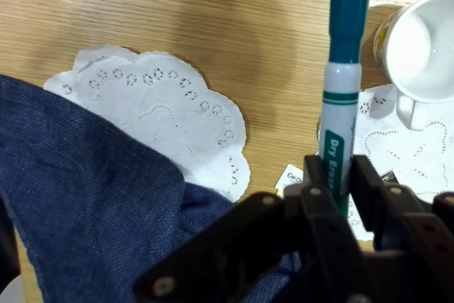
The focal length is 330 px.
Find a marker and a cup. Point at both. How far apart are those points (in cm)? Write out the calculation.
Marker: at (342, 81), depth ≈ 14.8 cm
Cup: at (439, 51), depth ≈ 35.4 cm
Offset in the image plane ≈ 16.1 cm
Depth offset = 35.4 − 14.8 = 20.6 cm
Distance = √(offset in the image plane² + depth offset²) = √(16.1² + 20.6²) = 26.1 cm
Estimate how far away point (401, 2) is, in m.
0.354
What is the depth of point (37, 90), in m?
0.386
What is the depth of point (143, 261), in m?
0.426
